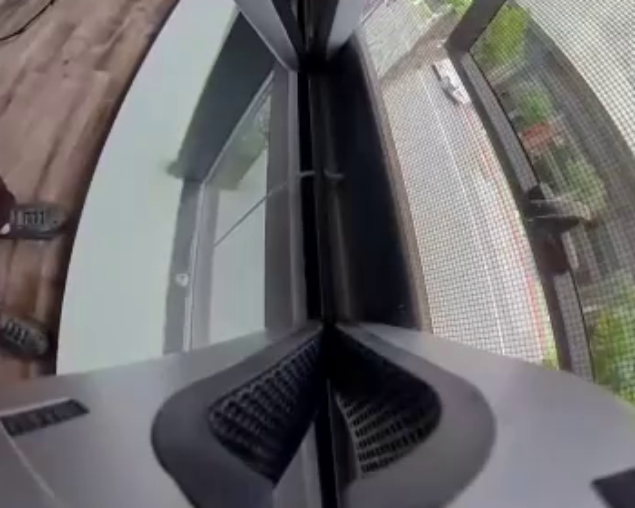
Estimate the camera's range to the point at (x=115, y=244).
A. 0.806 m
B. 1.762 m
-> A
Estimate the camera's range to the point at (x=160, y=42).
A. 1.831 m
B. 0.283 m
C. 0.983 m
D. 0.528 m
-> C
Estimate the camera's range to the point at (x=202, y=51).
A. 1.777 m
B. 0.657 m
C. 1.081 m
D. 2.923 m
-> C
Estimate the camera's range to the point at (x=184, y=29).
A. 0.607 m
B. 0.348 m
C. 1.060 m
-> C
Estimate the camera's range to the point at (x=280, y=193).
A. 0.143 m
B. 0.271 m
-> A
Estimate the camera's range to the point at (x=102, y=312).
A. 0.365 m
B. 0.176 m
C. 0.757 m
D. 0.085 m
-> C
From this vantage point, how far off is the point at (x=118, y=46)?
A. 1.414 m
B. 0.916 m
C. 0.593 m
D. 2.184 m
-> B
